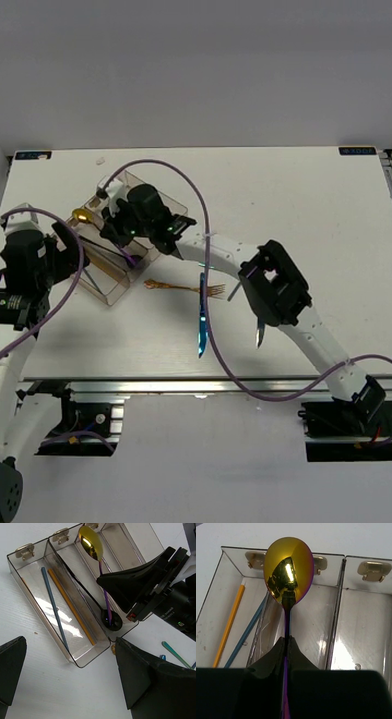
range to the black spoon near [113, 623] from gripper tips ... 22 cm
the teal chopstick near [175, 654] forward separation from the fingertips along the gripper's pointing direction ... 12 cm
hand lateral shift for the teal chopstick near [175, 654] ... 27 cm right
